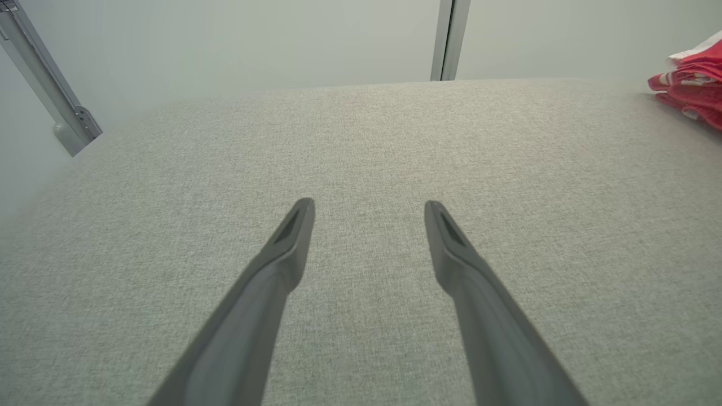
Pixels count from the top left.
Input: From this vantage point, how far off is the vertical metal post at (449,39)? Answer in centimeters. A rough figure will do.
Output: approx. 73 cm
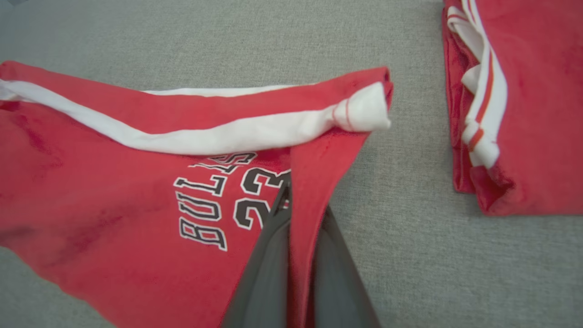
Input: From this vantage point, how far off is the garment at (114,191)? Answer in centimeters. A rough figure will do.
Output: approx. 14 cm
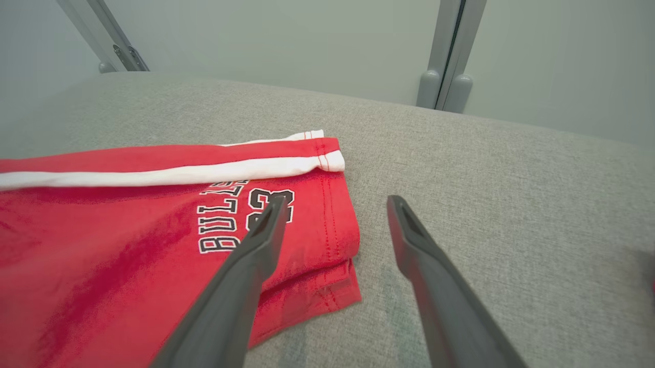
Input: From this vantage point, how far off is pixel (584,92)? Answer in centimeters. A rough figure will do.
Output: approx. 46 cm
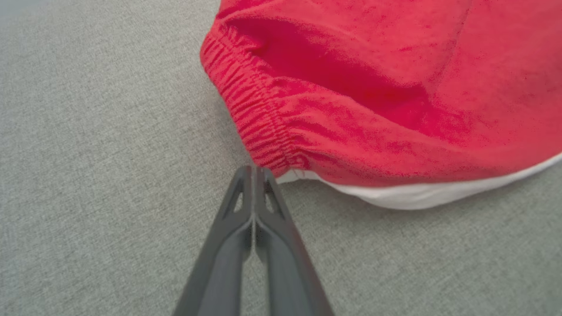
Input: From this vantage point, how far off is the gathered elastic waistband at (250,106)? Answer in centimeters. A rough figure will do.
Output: approx. 12 cm
